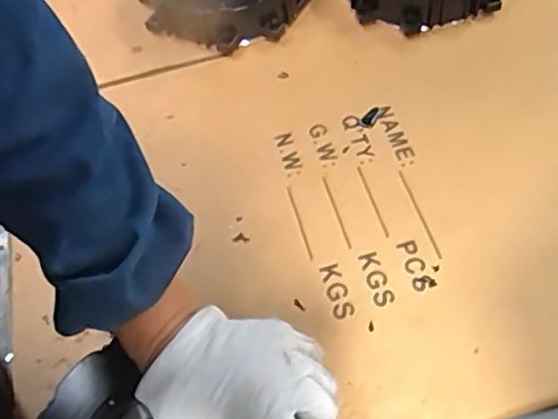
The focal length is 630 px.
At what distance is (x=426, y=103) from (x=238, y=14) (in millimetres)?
212

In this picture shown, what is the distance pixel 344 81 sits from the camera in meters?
0.615

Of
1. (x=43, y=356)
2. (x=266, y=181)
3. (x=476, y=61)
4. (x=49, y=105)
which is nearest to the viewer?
(x=49, y=105)

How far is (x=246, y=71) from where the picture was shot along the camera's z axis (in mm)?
635

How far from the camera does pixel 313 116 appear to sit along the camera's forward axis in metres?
0.587

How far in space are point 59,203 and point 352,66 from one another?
1.253ft

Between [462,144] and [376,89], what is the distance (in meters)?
0.101

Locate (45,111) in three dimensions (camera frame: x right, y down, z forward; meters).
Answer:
(-0.115, -0.049, 0.325)

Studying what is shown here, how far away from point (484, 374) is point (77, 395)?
277 mm

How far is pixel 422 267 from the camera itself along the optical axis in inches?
19.10

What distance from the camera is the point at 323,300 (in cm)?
48.4

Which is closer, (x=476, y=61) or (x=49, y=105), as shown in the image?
(x=49, y=105)

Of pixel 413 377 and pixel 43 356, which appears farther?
pixel 43 356

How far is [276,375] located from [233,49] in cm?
40.2

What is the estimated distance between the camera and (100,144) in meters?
0.341

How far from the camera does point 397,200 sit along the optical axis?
527 mm

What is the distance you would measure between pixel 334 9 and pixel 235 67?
0.417 ft

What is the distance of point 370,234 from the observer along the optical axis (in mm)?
512

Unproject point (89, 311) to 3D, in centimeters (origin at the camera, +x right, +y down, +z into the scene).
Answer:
(-10.1, 5.5, 34.8)

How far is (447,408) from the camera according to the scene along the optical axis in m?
0.422

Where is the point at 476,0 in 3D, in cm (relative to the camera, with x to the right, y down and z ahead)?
(19.9, -20.9, 61.6)

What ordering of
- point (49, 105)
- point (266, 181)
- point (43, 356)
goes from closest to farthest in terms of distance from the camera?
point (49, 105) < point (43, 356) < point (266, 181)

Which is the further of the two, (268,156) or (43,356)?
(268,156)
